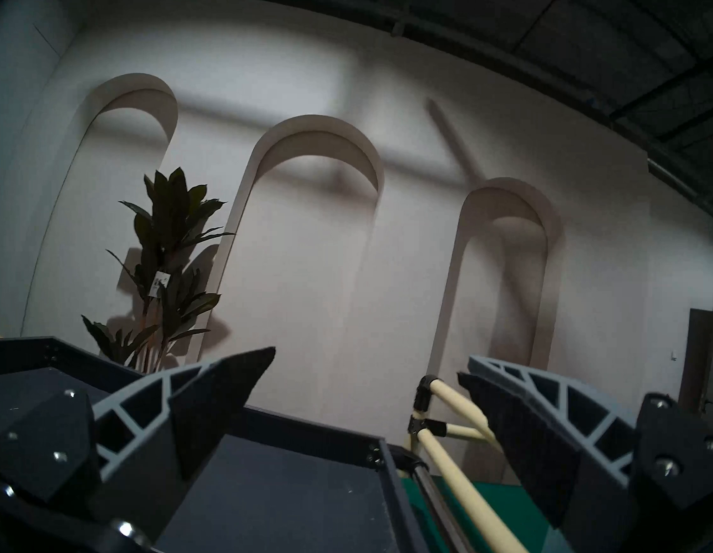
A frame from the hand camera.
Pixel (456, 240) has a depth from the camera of 215 cm.
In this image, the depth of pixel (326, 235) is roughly 200 cm.
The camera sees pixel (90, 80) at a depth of 174 cm.
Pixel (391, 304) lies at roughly 182 cm from the camera.
